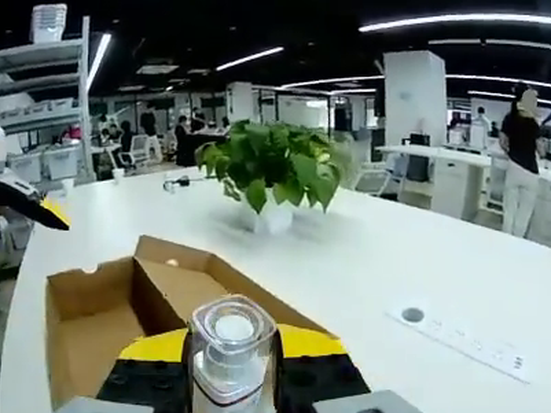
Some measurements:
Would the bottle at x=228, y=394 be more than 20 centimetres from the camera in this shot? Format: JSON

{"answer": false}

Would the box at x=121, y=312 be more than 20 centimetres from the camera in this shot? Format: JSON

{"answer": true}

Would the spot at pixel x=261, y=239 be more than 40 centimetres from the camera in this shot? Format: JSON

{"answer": true}

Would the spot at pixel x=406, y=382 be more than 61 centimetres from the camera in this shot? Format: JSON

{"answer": false}

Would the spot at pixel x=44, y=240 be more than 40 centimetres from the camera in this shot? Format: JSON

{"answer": true}

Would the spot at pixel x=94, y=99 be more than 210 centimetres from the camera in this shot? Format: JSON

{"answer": true}

